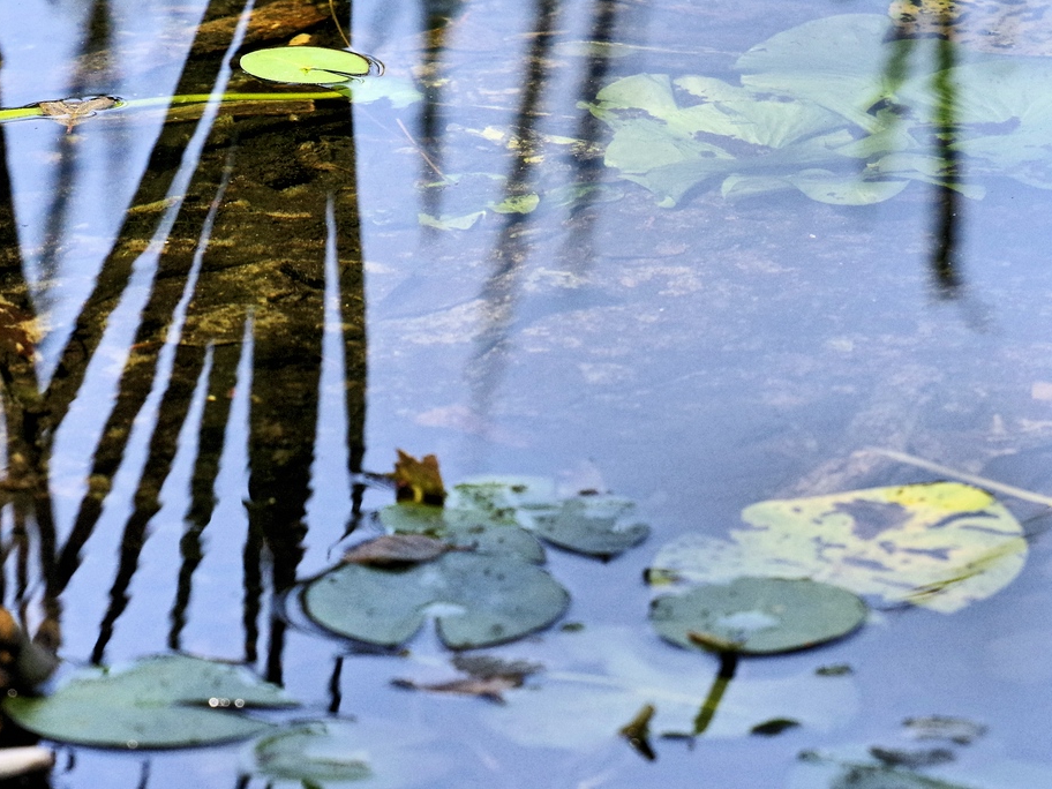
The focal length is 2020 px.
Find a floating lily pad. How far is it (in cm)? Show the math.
Position in the image: (865, 546)
Opposite edges: (660, 551), (1024, 542)
Size in pixels = √((1024 − 660)² + (551 − 542)²) = 364 px
Physical size ≈ 15.4 cm
Depth = focal length × physical size / size in pixels = 2020 × 15.4 / 364 = 85.5 cm
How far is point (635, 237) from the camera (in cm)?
111.3
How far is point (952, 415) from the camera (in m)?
0.950
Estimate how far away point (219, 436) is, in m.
0.926
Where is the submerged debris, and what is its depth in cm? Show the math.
Position in the image: (480, 677)
Opposite edges: (391, 683), (542, 669)
Size in pixels = √((542 − 391)² + (683 − 669)²) = 152 px
Physical size ≈ 6.0 cm
Depth = focal length × physical size / size in pixels = 2020 × 6.0 / 152 = 79.7 cm
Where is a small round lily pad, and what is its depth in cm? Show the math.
Position in the image: (153, 705)
Opposite edges: (10, 715), (290, 696)
Size in pixels = √((290 − 10)² + (715 − 696)²) = 281 px
Physical size ≈ 10.8 cm
Depth = focal length × physical size / size in pixels = 2020 × 10.8 / 281 = 77.6 cm
